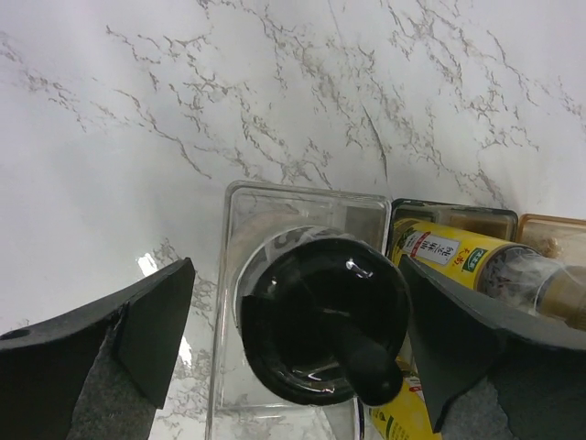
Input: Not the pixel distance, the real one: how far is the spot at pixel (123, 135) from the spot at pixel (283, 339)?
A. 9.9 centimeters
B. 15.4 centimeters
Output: B
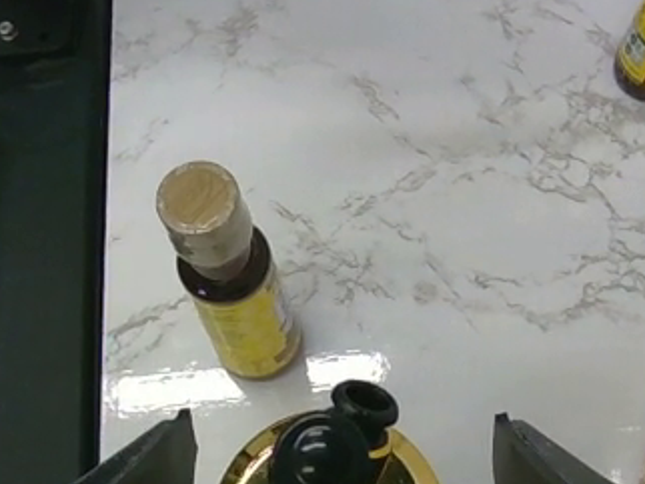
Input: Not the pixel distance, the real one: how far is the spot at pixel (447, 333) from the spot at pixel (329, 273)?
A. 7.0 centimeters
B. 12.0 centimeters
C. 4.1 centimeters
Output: A
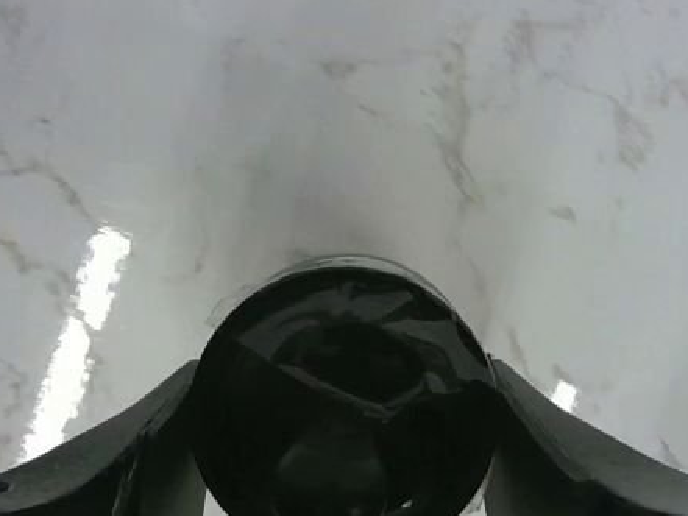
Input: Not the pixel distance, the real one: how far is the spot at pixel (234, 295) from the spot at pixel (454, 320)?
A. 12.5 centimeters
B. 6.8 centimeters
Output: A
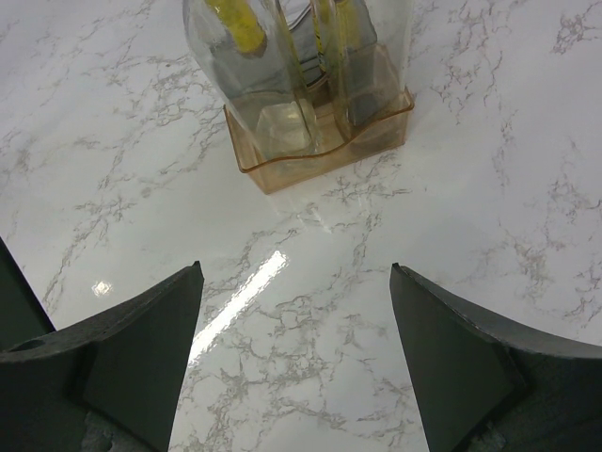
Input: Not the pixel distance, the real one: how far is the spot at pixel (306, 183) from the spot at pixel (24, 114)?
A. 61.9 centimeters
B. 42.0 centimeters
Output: B
